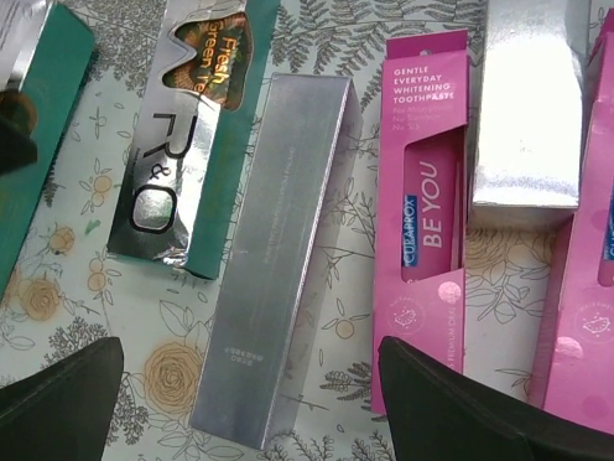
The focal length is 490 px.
Operator: Is the gripper positioned left of the pink box at (421,212)? Yes or no?
Robot: yes
Operator: State whether the silver box at (272,288) lies to the right or left of the pink box at (421,212) as seen in the image.
Robot: left
Operator: The silver box at (272,288) doesn't move. Which direction in the frame, up or down, does the pink box at (421,212) have to travel to reach it?
Robot: down
